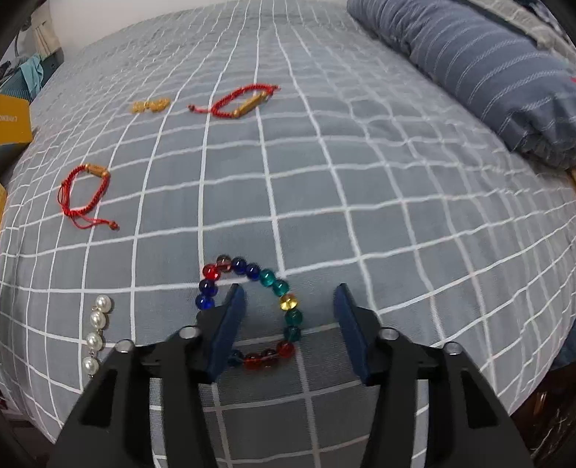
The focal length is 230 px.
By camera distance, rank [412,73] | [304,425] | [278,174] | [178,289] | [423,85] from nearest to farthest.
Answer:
[304,425]
[178,289]
[278,174]
[423,85]
[412,73]

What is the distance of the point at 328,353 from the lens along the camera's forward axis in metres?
0.108

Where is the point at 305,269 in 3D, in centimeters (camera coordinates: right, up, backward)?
(1.0, -2.1, -13.2)

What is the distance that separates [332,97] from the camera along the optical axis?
218mm

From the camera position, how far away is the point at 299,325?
117mm

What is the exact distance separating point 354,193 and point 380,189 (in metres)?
0.022

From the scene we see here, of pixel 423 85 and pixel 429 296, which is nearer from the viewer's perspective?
pixel 429 296

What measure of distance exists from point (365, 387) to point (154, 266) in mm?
143

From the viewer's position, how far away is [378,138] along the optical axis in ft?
0.625

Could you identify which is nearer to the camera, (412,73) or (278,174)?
(278,174)

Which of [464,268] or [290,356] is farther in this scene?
[464,268]

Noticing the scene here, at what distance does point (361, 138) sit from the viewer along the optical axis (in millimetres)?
187

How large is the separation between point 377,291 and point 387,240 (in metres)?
0.037

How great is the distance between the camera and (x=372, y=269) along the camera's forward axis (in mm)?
133

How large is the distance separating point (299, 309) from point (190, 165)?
0.132 m

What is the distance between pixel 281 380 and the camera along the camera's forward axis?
100 millimetres

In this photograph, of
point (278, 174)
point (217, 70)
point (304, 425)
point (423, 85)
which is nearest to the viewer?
point (304, 425)

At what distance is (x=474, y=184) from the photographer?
174 millimetres

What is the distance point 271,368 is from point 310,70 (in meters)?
0.348

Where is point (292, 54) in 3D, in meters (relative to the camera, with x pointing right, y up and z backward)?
(0.007, 0.318, -0.310)

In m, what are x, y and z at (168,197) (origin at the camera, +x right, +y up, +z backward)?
(-0.086, 0.026, -0.146)

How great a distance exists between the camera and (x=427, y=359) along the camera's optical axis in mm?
62

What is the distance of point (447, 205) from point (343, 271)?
0.387 feet
